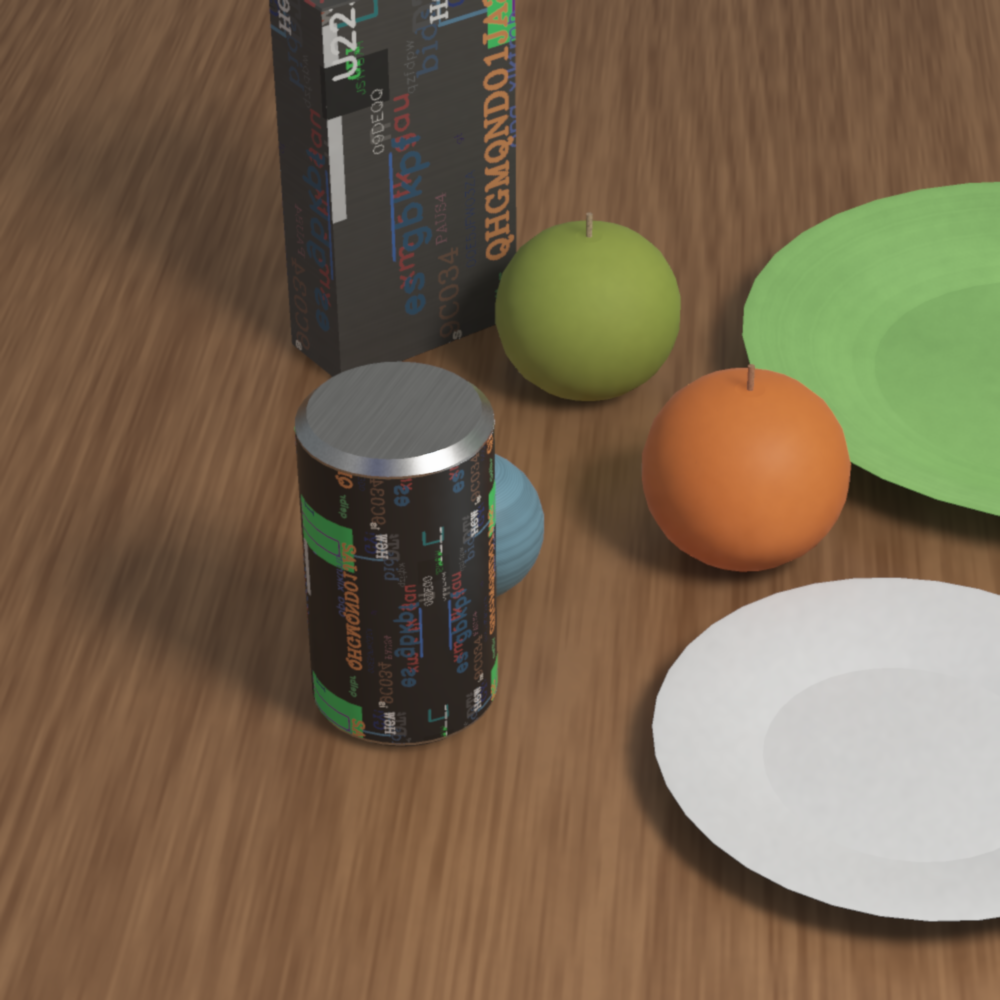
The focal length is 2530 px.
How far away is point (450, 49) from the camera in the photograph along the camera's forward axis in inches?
39.96

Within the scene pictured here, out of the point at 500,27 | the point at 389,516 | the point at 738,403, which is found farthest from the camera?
the point at 500,27

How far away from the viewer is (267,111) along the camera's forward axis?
1.273 metres

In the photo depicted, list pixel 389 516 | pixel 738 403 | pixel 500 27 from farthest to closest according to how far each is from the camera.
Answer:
pixel 500 27 → pixel 738 403 → pixel 389 516

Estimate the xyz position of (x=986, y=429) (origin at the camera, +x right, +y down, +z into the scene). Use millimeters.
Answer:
(198, -29, 1030)

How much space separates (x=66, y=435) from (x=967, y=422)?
370 mm

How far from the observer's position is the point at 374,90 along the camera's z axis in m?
1.002

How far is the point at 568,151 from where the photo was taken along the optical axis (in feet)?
4.055

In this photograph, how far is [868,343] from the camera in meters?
1.082

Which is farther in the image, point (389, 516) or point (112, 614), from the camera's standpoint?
point (112, 614)

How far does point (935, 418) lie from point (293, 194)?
28.0 centimetres

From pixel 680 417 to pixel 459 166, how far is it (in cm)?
17.9

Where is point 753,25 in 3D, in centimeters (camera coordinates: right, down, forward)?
(13.5, -25.3, 135.0)

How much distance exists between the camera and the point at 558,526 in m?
0.985

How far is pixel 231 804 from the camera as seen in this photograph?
2.815 feet

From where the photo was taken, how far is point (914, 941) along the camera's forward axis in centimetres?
80.3

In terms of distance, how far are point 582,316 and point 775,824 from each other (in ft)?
0.850

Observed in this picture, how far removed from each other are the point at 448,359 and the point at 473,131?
0.331 ft

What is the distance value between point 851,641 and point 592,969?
0.593 ft

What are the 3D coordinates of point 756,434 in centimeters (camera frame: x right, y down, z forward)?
(9.3, -2.4, 91.7)

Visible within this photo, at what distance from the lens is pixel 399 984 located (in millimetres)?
790

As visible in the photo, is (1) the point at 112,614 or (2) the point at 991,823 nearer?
(2) the point at 991,823
